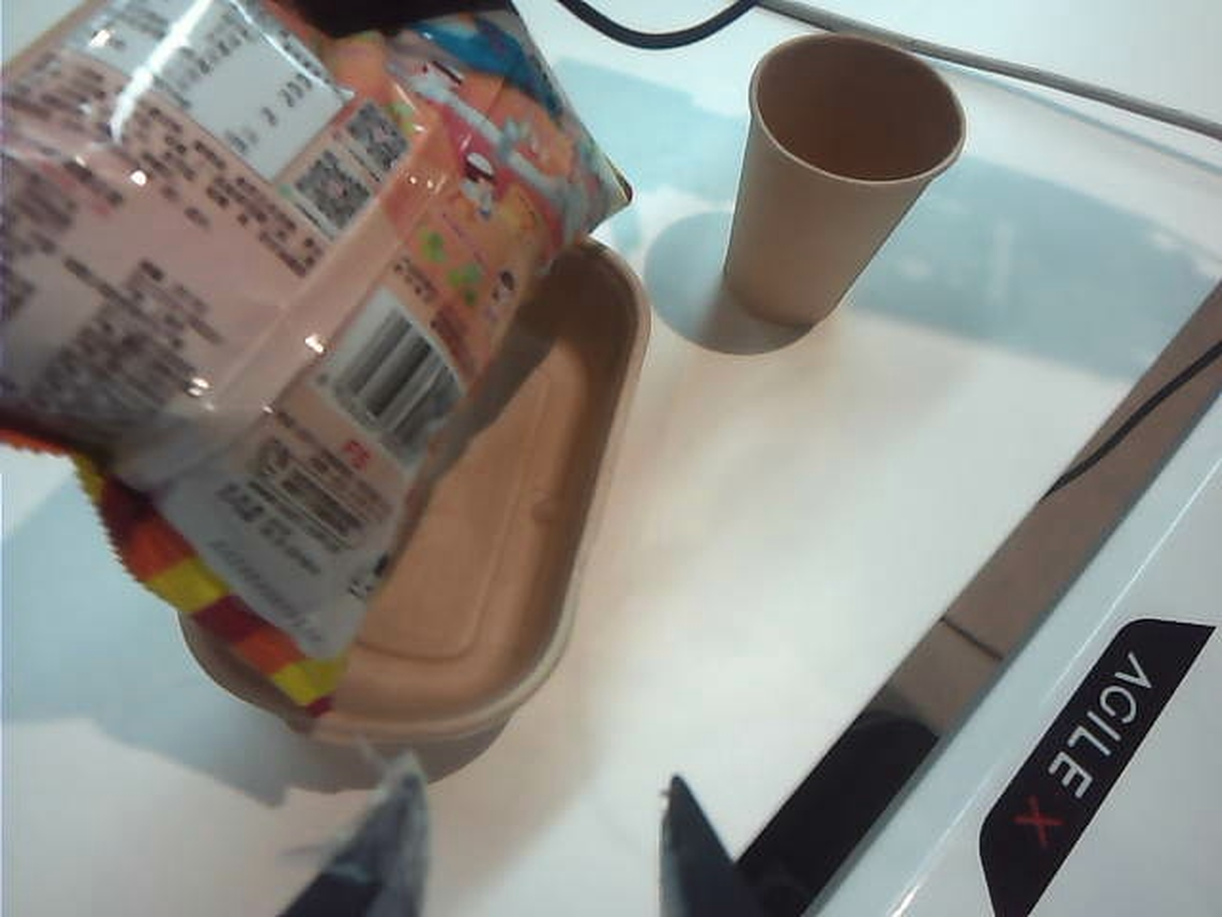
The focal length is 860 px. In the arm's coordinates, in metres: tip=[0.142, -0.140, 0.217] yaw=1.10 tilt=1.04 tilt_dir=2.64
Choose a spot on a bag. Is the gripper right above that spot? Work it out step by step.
Bag: at (251, 287)
Going straight down, the gripper lands at: (554, 913)
Error right in the image: about -0.060 m
Error up in the image: about 0.091 m
Image right, in the arm's axes = (cos(yaw), sin(yaw)) = (cos(1.10), sin(1.10)) = (0.454, 0.891)
Image up, in the arm's axes = (-sin(yaw), cos(yaw)) = (-0.891, 0.454)
Move = error right * image right + error up * image up = -0.060 * (0.454, 0.891) + 0.091 * (-0.891, 0.454) = (-0.108, -0.012) m
Target = tip + move = (0.142, -0.140) + (-0.108, -0.012) = (0.034, -0.152) m
Length of the move = sqrt((-0.108)^2 + (-0.012)^2) = 0.109 m
Lined up (within 0.02 m)? 0.109 >= 0.02, so no
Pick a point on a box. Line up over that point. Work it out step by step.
Box: at (537, 554)
Going straight down, the gripper lands at: (554, 913)
Error right in the image: about -0.012 m
Error up in the image: about 0.110 m
Image right, in the arm's axes = (cos(yaw), sin(yaw)) = (cos(1.10), sin(1.10)) = (0.454, 0.891)
Image up, in the arm's axes = (-sin(yaw), cos(yaw)) = (-0.891, 0.454)
Move = error right * image right + error up * image up = -0.012 * (0.454, 0.891) + 0.110 * (-0.891, 0.454) = (-0.103, 0.039) m
Target = tip + move = (0.142, -0.140) + (-0.103, 0.039) = (0.039, -0.101) m
Length of the move = sqrt((-0.103)^2 + 0.039^2) = 0.110 m
Lined up before the move (within 0.02 m)? 0.110 >= 0.02, so no
